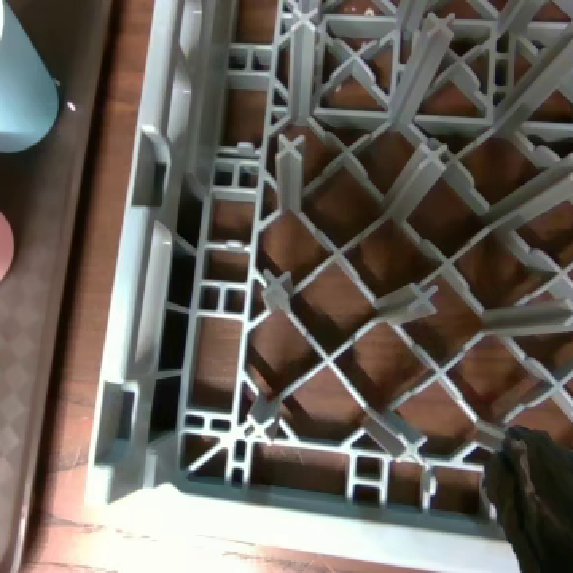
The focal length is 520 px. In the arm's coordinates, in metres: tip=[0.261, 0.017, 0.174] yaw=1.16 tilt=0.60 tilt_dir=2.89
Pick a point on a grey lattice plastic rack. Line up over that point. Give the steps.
Grey lattice plastic rack: at (204, 430)
Where the gripper would land: (270, 406)
Gap right in the image ≈ -0.034 m
Gap up in the image ≈ -0.013 m
Image right, in the arm's axes = (cos(yaw), sin(yaw)) = (cos(1.16), sin(1.16)) = (0.399, 0.917)
Image up, in the arm's axes = (-sin(yaw), cos(yaw)) = (-0.917, 0.399)
Move = gap right × image right + gap up × image up = -0.034 × (0.399, 0.917) + (-0.013) × (-0.917, 0.399) = (-0.002, -0.036) m
Target = tip + move = (0.261, 0.017) + (-0.002, -0.036) = (0.259, -0.019) m
Distance to move = √((-0.002)² + (-0.036)²) = 0.036 m
Lined up to begin with (within 0.02 m)? 0.036 ≥ 0.02, so no
